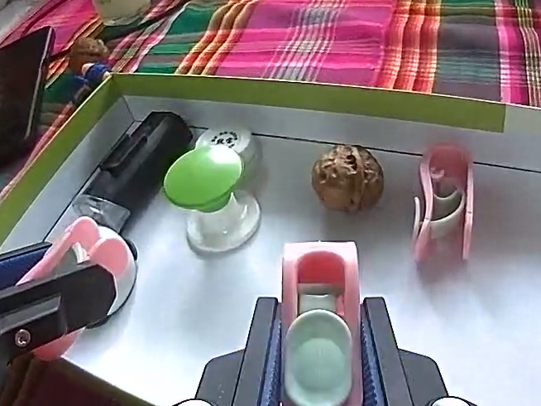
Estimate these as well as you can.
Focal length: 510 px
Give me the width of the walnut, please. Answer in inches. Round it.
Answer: ~1 inch
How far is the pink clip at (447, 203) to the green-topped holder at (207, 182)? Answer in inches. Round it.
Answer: ~4 inches
